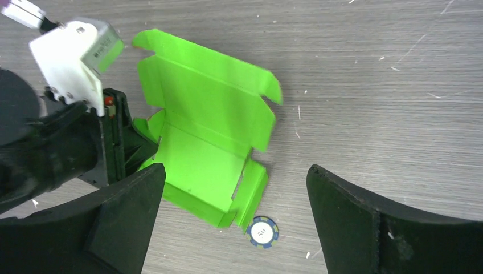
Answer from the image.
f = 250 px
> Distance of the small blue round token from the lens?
0.303 meters
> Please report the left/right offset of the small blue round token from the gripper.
right 0.032 meters
